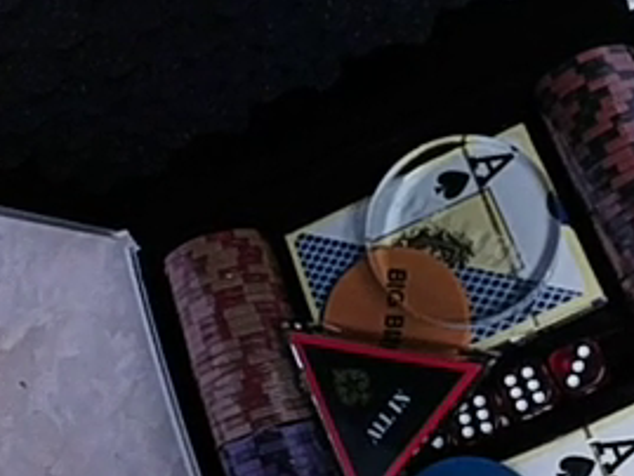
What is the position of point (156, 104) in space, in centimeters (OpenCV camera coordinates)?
(-4.8, -3.9, 24.3)

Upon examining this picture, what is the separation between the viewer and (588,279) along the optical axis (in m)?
0.246

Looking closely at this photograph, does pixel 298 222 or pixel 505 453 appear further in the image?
pixel 298 222

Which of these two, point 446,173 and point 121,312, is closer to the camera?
point 446,173

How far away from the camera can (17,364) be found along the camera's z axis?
0.351 metres

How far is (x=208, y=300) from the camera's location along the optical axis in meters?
0.271

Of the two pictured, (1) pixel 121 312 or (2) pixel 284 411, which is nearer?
(2) pixel 284 411

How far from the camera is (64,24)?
18.4cm

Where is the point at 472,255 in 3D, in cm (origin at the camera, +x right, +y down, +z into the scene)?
(4.8, 0.6, 25.7)

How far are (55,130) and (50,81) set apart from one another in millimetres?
31

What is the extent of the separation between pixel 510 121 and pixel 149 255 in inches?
5.30

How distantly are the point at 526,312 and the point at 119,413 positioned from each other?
170 millimetres

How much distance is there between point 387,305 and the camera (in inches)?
10.37

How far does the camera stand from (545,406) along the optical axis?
9.74 inches

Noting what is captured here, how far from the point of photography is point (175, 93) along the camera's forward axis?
0.786 feet

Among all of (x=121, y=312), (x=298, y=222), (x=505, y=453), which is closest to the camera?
(x=505, y=453)

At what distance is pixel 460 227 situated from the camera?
0.260 m

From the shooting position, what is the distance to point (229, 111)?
268 mm

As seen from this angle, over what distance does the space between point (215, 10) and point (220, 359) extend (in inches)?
4.41

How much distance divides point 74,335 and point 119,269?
0.114ft

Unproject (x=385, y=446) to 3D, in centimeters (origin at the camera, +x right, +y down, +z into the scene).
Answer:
(2.0, 6.3, 24.7)

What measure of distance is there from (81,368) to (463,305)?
171mm

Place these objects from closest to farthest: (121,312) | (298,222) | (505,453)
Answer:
1. (505,453)
2. (298,222)
3. (121,312)
